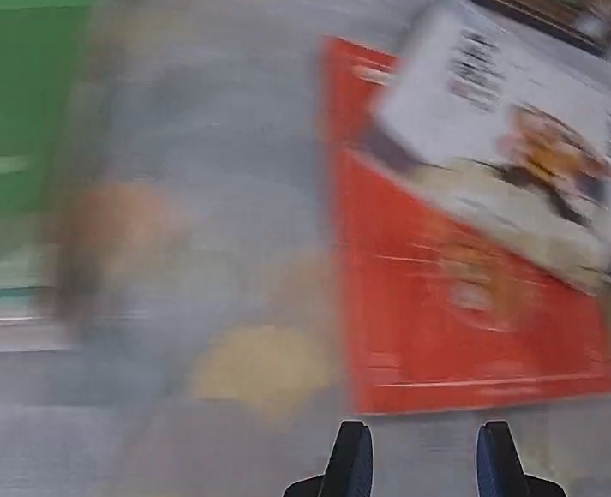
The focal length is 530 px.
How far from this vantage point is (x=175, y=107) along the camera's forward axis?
26.2 centimetres

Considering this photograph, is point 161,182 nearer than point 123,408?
No

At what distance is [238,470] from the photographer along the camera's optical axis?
0.640ft

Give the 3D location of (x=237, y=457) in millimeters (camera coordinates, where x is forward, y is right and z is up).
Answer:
(198, -29, -81)

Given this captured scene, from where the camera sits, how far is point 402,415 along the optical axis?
225mm

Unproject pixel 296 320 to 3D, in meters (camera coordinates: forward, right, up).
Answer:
(0.231, -0.004, -0.031)

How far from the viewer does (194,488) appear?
18.7 centimetres

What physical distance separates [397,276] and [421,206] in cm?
4.6

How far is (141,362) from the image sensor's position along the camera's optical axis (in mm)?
203

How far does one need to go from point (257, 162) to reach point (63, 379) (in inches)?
5.40

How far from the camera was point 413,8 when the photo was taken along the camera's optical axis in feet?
1.25

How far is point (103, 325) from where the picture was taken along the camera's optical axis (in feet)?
0.67

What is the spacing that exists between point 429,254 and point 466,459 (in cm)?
10.3

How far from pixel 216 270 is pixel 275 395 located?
0.06m

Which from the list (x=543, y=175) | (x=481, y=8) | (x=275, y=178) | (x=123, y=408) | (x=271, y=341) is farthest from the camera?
(x=481, y=8)

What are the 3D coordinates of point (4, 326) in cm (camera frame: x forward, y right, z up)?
(16.8, -11.1, -2.4)

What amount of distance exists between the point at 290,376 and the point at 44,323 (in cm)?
10.4

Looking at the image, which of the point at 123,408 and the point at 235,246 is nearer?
the point at 123,408

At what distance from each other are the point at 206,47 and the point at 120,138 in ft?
0.27

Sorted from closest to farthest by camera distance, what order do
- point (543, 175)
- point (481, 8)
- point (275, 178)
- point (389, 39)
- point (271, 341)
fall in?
point (271, 341) < point (275, 178) < point (543, 175) < point (389, 39) < point (481, 8)

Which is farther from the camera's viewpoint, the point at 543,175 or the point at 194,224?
the point at 543,175

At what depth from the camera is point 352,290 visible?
24.0cm

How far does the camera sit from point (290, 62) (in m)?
0.30
